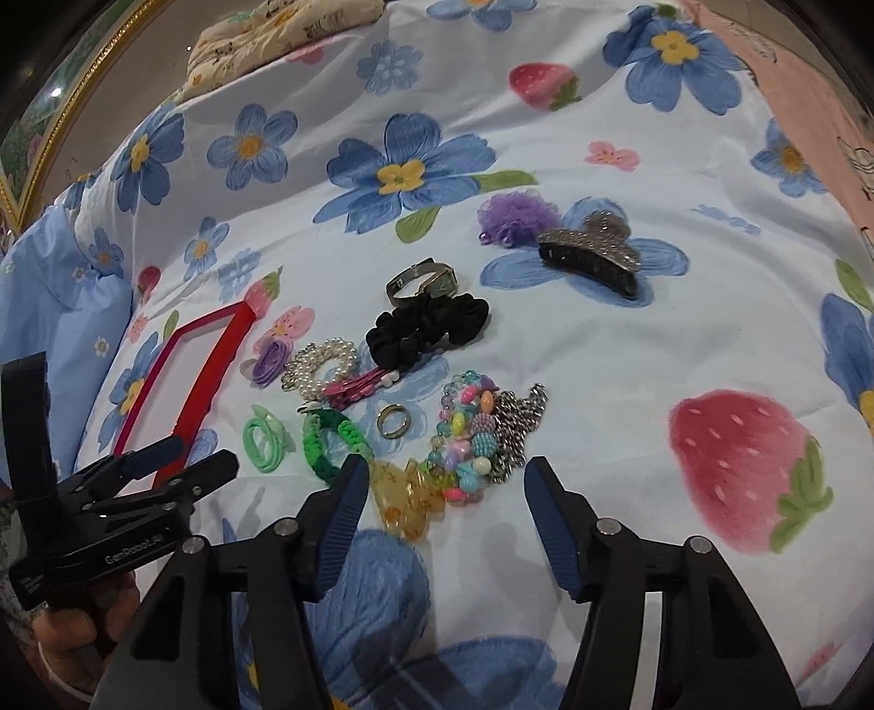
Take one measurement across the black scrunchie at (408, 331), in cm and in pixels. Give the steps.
Physical size ≈ 9.0 cm
Edge pixels: (370, 351), (484, 300)
Apparent size = √((484 - 370)² + (351 - 300)²) = 125 px
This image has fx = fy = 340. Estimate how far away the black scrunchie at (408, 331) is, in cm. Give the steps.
Depth = focal length · physical size / apparent size = 340 · 9.0 / 125 = 24.5 cm
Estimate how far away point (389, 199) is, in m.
0.43
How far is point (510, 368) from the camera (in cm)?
21.6
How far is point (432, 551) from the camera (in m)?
0.15
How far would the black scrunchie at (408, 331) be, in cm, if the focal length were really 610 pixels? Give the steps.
Depth = focal length · physical size / apparent size = 610 · 9.0 / 125 = 43.9 cm
